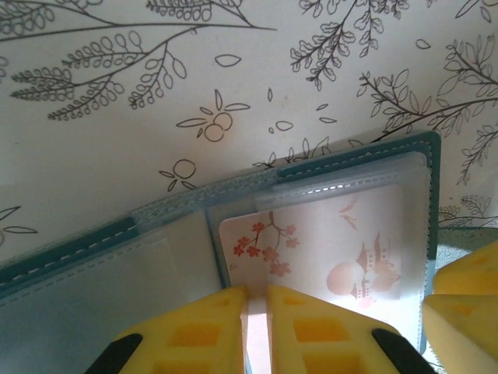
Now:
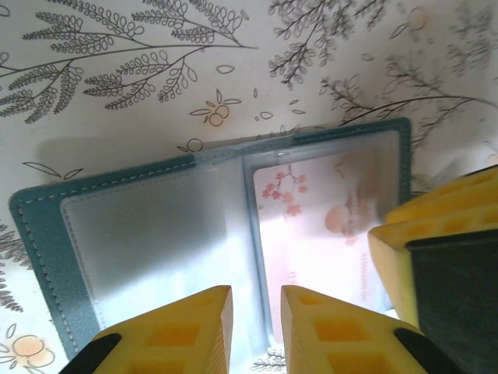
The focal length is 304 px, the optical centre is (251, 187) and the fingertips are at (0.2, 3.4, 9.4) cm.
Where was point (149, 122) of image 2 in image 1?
[117, 138]
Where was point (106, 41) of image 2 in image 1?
[43, 15]
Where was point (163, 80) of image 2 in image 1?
[136, 77]
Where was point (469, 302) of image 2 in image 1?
out of view
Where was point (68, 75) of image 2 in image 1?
out of view
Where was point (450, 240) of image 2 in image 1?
out of view
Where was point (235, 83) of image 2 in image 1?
[242, 81]
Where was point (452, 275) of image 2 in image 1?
out of view
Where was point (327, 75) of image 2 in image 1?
[369, 69]
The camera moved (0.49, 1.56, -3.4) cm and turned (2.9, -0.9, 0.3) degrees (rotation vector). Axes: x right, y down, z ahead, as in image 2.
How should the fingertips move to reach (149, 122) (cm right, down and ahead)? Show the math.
Same point in image 1: (117, 138)
Lens distortion: small
Corrected for the turn = (117, 138) rotated by (-2.9, 0.9, -0.3) degrees = (123, 155)
Parallax in y = 155 - 122 = 33 px
Pixels from centre = 155 - 187 = -32 px
Depth = (focal length × move down - pixels from centre × move ahead) / parallax = (304 × 1.56 - (-32) × (-3.4)) / 33 = (474.24 - 108.8) / 33 = 365.44 / 33 = 11.1 cm
Right of the camera = (x - centre x) × depth / focal length = (149 - 251) × 11.1 / 304 = -3.7 cm
Down from the camera = (y - centre y) × depth / focal length = (122 - 187) × 11.1 / 304 = -2.4 cm
From the fingertips = (right, down, depth) - fingertips = (-3.7, -2.4, 11.1) - (0.2, 3.4, 9.4) = (-3.9, -5.8, 1.7) cm
Is that point where the fingertips would close? no
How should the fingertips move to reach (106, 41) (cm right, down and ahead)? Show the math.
Same point in image 1: (43, 15)
Lens distortion: small
Corrected for the turn = (43, 15) rotated by (-2.9, 0.9, -0.3) degrees = (54, 37)
Parallax in x = 54 - 106 = -52 px
Pixels from centre = 54 - 251 = -197 px
Depth = (focal length × move right - pixels from centre × move ahead) / parallax = (304 × 0.49 - (-197) × (-3.4)) / (-52) = (148.96 - 669.8) / (-52) = -520.84 / (-52) = 10.0 cm
Right of the camera = (x - centre x) × depth / focal length = (106 - 251) × 10.0 / 304 = -4.8 cm
Down from the camera = (y - centre y) × depth / focal length = (41 - 187) × 10.0 / 304 = -4.8 cm
From the fingertips = (right, down, depth) - fingertips = (-4.8, -4.8, 10.0) - (0.2, 3.4, 9.4) = (-5.0, -8.2, 0.6) cm
Is that point where the fingertips would close? no
